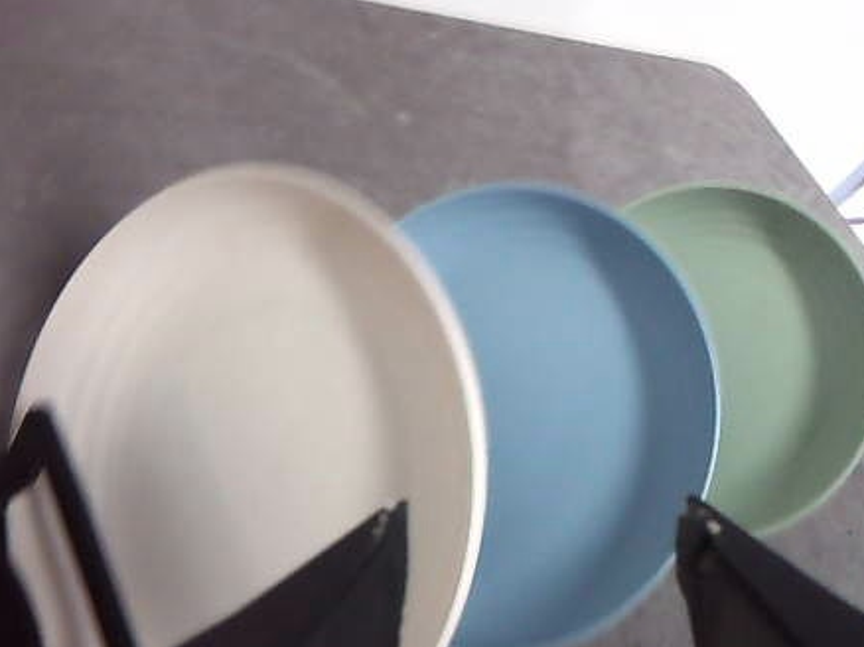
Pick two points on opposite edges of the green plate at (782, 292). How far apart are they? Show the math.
True size ~ 17.7 cm
Opposite edges: (730, 186), (822, 502)
Size in pixels = sqrt((822 - 730)**2 + (502 - 186)**2) = 329 px
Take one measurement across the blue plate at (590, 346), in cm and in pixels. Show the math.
True size ~ 18.7 cm
Opposite edges: (544, 188), (598, 632)
Size in pixels = sqrt((598 - 544)**2 + (632 - 188)**2) = 447 px
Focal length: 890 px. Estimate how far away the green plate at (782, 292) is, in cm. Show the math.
Distance = focal length * true size / size in pixels = 890 * 17.7 / 329 = 47.9 cm
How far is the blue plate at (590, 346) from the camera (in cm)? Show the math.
Distance = focal length * true size / size in pixels = 890 * 18.7 / 447 = 37.2 cm
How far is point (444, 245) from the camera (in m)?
0.418
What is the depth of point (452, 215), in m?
0.411
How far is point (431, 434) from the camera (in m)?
0.276
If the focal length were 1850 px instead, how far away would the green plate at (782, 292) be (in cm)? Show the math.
Distance = focal length * true size / size in pixels = 1850 * 17.7 / 329 = 99.5 cm
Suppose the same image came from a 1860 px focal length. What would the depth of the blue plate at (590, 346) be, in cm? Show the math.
Distance = focal length * true size / size in pixels = 1860 * 18.7 / 447 = 77.8 cm
